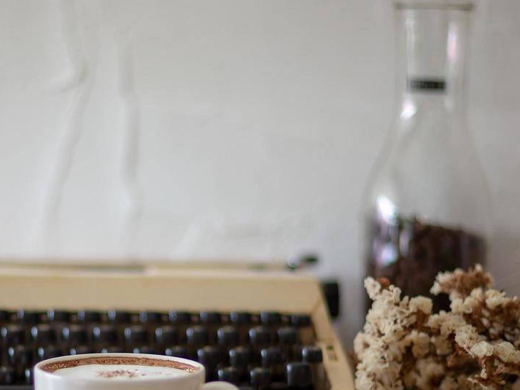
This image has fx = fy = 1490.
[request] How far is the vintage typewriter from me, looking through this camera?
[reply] 1.005 m
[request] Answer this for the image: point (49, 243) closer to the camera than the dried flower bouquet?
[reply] no
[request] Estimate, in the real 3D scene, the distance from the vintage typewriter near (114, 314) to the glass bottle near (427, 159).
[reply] 0.251 m
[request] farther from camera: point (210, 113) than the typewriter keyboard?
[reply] yes
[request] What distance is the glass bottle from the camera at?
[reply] 1.056 m
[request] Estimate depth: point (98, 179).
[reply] 1.214 m
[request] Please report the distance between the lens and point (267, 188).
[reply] 1.181 m
